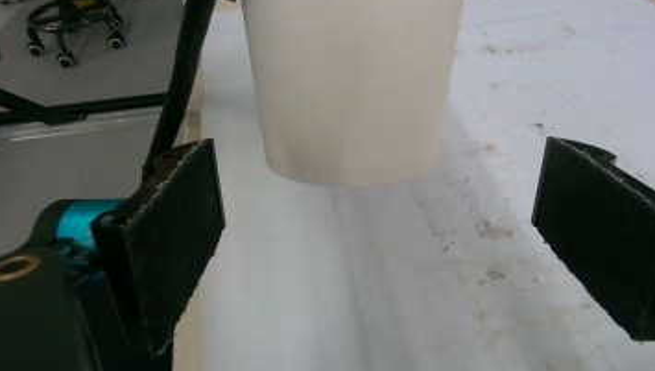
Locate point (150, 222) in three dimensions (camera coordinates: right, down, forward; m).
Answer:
(-0.032, 0.007, 0.074)

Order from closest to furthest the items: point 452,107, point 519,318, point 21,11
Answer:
point 519,318 < point 452,107 < point 21,11

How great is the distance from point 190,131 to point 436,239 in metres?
0.21

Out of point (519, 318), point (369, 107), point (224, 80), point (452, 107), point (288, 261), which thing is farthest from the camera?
point (224, 80)

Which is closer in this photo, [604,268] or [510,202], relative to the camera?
[604,268]

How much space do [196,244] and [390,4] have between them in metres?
0.07

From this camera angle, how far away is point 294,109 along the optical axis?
10.3 centimetres

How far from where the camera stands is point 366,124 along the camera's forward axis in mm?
99

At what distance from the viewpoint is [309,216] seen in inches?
10.17

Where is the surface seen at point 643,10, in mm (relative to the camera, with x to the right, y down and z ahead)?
(353, -196, 427)

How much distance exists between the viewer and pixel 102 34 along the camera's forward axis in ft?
6.35

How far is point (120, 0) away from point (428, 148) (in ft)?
8.53

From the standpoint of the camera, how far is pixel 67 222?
3.19 inches

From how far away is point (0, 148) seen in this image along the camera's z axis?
4.596 feet

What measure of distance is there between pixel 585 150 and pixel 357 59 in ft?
0.19

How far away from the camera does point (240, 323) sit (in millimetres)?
212

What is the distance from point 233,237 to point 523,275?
171 mm

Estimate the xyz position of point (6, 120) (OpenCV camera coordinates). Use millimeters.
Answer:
(-1121, -227, 1448)

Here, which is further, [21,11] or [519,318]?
[21,11]

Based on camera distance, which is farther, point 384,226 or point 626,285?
point 384,226

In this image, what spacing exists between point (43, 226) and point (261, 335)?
14.6 cm

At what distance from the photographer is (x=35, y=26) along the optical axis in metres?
1.77

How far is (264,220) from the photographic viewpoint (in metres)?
0.26
